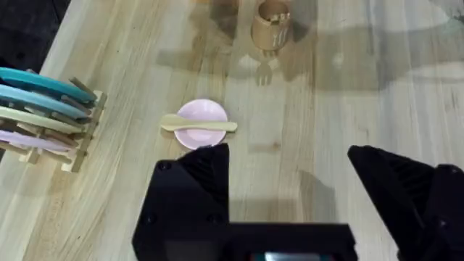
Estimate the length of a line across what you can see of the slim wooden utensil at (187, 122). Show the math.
Physical span: about 10.8 cm
Endpoints: (161, 122), (236, 123)
Span in pixels = sqrt((236 - 161)^2 + (123 - 122)^2) = 75 px
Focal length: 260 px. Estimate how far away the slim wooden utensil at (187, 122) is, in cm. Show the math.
Distance from the camera = focal length * physical span / span in pixels = 260 * 10.8 / 75 = 37.4 cm
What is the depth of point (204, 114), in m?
0.393
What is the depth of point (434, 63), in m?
0.412
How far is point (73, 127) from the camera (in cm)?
33.5
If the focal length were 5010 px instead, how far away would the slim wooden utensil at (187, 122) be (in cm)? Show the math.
Distance from the camera = focal length * physical span / span in pixels = 5010 * 10.8 / 75 = 721.4 cm
